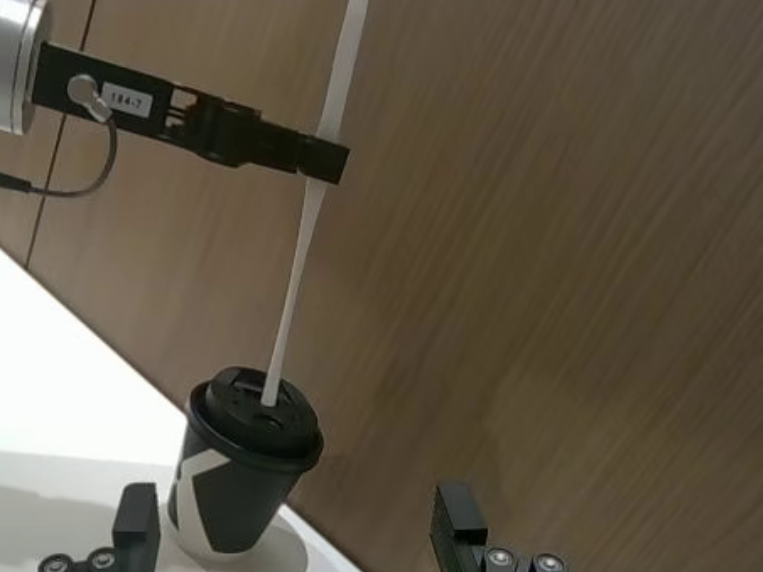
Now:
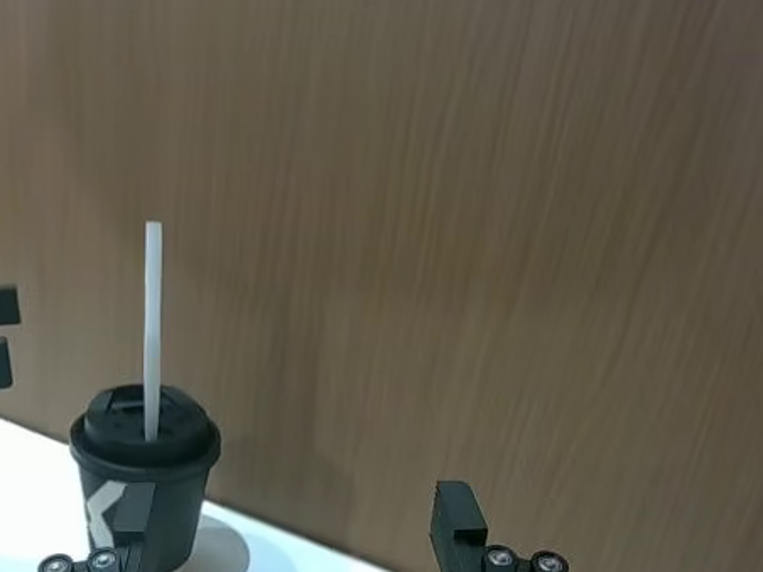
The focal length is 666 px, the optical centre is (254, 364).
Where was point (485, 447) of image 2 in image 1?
[578, 550]
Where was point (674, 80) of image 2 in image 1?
out of view
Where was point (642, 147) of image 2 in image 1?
out of view
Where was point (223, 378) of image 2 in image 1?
[341, 393]
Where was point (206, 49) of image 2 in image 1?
[436, 85]
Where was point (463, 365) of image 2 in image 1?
[584, 462]
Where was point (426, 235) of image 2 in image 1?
[592, 324]
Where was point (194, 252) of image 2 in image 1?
[356, 268]
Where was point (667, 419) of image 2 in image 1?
out of view
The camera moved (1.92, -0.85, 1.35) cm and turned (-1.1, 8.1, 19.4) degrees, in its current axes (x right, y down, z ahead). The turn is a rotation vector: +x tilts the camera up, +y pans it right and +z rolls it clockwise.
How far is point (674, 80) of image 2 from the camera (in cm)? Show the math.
Match in image 1: out of view, so can't triangulate
Depth by eye ≈ 29.9 cm
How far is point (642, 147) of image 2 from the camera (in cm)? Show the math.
Match in image 1: out of view, so can't triangulate
Depth by eye ≈ 31.3 cm
